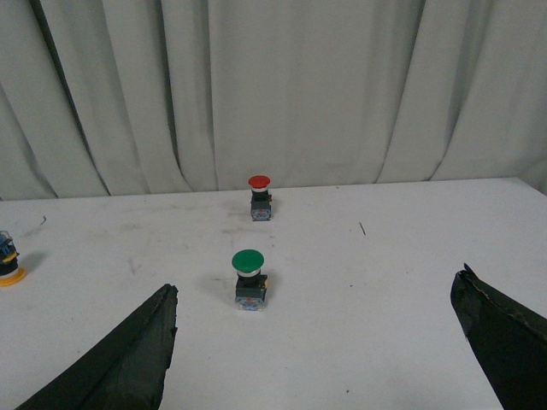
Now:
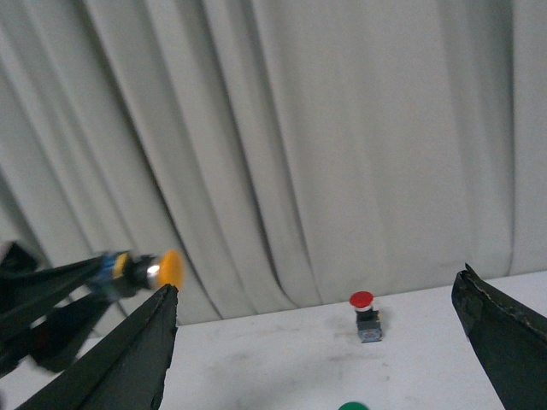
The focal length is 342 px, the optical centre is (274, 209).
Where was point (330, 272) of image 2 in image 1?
[231, 158]
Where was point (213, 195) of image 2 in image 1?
[120, 49]
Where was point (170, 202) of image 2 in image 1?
[63, 46]
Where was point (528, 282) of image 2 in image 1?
[388, 189]
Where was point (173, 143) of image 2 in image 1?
out of view
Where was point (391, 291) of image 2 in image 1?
[283, 184]
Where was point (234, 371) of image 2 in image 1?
[125, 238]
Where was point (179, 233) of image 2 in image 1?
[70, 88]
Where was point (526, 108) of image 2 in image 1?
[425, 36]
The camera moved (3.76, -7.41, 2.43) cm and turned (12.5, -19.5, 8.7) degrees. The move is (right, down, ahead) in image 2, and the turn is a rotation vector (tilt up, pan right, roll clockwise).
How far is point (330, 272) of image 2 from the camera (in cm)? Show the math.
Match in image 1: (231, 158)
Lens distortion: small
With the camera's turn undone = (231, 158) rotated by (-12.5, 19.5, -8.7) degrees = (347, 231)
Shift in y = 231 - 272 = -41 px
Pixels from centre = 231 - 209 = 22 px
Depth = (focal length × move down - pixels from centre × move ahead) / shift = (342 × (-7.41) - 22 × 2.43) / (-41) = (-2534.22 - 53.46) / (-41) = -2587.68 / (-41) = 63.1 cm
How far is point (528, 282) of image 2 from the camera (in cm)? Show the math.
Match in image 1: (388, 189)
Lens distortion: small
With the camera's turn undone = (388, 189) rotated by (-12.5, 19.5, -8.7) degrees = (542, 237)
Shift in y = 237 - 282 = -45 px
Pixels from centre = 237 - 209 = 28 px
Depth = (focal length × move down - pixels from centre × move ahead) / shift = (342 × (-7.41) - 28 × 2.43) / (-45) = (-2534.22 - 68.04) / (-45) = -2602.26 / (-45) = 57.8 cm
